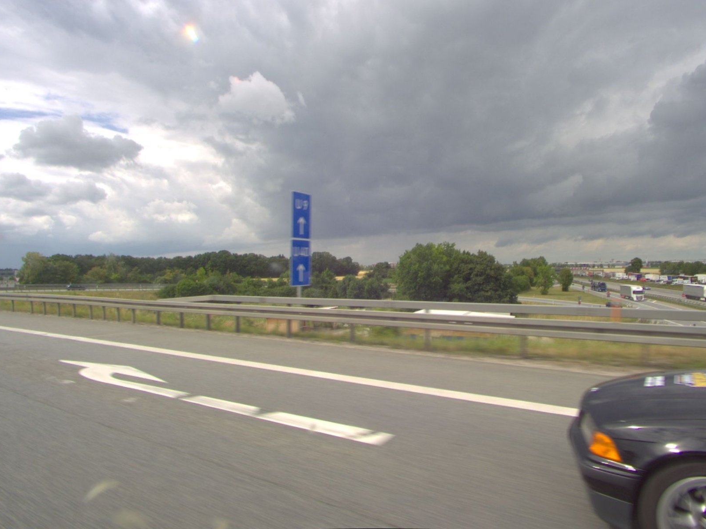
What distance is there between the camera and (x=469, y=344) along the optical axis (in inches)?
372

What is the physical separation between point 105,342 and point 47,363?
238 cm

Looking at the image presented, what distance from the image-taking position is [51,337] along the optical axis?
11.0 metres

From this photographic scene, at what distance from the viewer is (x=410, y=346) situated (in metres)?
9.49

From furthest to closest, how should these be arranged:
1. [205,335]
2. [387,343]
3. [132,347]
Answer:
[205,335] → [387,343] → [132,347]

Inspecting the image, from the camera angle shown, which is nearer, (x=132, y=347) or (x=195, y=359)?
(x=195, y=359)

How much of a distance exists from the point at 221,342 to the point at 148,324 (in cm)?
592

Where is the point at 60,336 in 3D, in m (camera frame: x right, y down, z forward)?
(-7.24, 1.72, 11.14)

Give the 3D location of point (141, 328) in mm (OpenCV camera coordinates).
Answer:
(-6066, 1769, 12787)

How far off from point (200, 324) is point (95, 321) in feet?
12.5

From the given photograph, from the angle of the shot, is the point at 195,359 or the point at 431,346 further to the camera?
the point at 431,346

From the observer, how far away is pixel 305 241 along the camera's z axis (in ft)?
40.5

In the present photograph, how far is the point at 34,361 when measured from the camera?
25.8ft

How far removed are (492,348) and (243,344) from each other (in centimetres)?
537

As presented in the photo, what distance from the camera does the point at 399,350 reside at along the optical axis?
9.05 m

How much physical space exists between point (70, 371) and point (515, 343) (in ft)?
26.9

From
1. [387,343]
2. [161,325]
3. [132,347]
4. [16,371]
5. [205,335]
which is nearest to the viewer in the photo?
[16,371]

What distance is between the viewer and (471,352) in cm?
871

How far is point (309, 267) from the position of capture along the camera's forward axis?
41.2ft

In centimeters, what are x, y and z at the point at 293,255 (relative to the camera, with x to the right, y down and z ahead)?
(-161, -24, 1201)

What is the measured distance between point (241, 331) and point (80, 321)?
20.5 feet

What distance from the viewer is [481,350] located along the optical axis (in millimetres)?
8922
